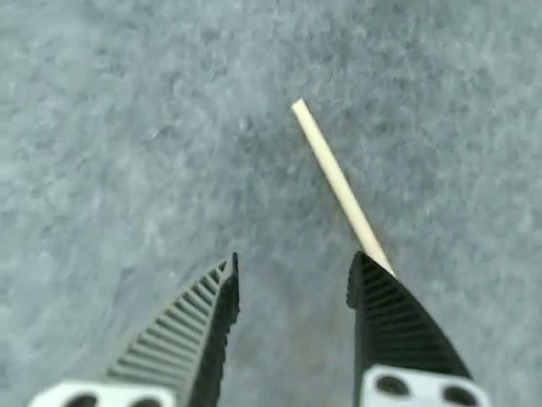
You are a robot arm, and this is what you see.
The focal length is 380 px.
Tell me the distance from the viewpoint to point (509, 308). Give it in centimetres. 17.3 centimetres
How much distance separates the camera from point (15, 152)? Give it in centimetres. 12.7 centimetres
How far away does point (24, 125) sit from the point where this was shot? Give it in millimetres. 126 millimetres
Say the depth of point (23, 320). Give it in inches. 5.4 inches
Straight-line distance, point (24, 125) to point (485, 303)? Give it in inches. 7.7 inches
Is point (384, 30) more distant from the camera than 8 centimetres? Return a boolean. true
